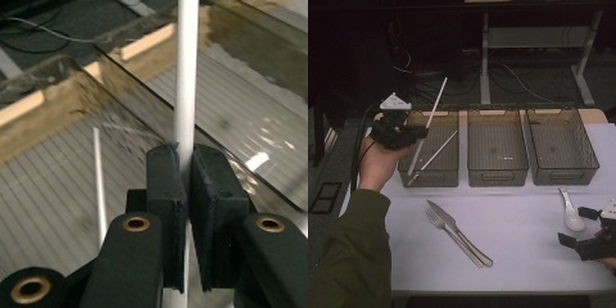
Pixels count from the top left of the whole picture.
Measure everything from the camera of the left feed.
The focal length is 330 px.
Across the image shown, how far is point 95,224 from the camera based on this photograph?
11.54 inches

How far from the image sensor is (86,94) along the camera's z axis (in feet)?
1.12

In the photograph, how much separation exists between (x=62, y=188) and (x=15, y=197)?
44 millimetres

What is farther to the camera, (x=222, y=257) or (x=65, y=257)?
(x=65, y=257)

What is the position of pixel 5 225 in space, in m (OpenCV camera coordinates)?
(-0.133, 0.064, 0.294)

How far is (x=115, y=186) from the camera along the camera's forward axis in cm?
31.5

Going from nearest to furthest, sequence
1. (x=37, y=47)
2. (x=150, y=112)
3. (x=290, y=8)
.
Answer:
(x=150, y=112), (x=290, y=8), (x=37, y=47)

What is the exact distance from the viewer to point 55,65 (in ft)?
1.04

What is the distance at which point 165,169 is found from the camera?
0.09 m

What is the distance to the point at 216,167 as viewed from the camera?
92 millimetres

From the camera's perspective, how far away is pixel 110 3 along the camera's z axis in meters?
1.66

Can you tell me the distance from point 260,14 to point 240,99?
95 mm

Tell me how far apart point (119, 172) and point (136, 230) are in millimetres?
256

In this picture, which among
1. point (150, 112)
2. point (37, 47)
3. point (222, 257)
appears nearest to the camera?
point (222, 257)

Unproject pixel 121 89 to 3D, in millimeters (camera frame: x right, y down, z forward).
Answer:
(-32, -63, 323)

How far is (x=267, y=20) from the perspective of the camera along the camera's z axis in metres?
0.35

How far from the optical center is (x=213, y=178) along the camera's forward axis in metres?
0.09

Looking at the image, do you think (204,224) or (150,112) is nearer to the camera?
(204,224)

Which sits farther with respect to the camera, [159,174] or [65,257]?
[65,257]

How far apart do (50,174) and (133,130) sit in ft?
0.32

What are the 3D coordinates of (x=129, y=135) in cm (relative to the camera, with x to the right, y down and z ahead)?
(-2.3, -1.8, 30.6)

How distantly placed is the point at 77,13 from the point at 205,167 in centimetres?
173.0
